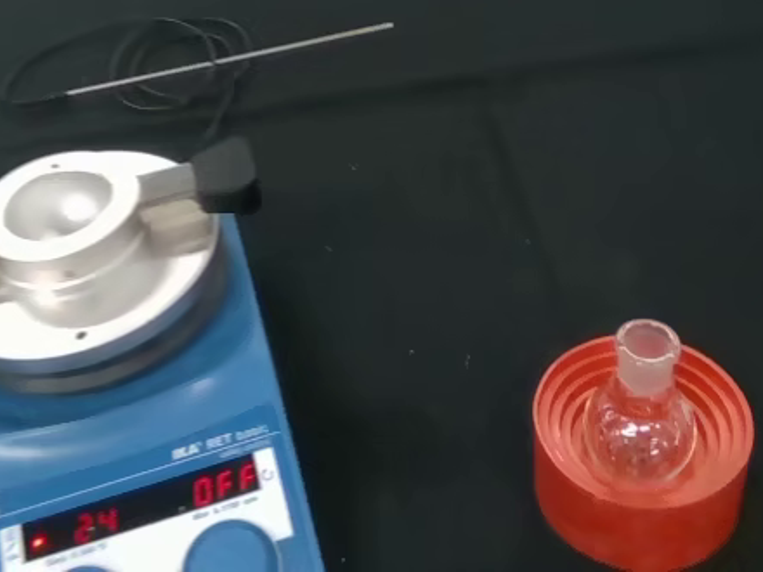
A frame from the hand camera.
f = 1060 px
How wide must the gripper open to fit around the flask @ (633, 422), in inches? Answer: 1.7in
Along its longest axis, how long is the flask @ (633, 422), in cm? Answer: 7.5cm, roughly.
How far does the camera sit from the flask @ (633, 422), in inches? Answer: About 18.2in.
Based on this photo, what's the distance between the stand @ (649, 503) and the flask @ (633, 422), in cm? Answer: About 3.5cm apart.
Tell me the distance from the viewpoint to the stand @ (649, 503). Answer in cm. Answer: It's roughly 44.0cm from the lens.
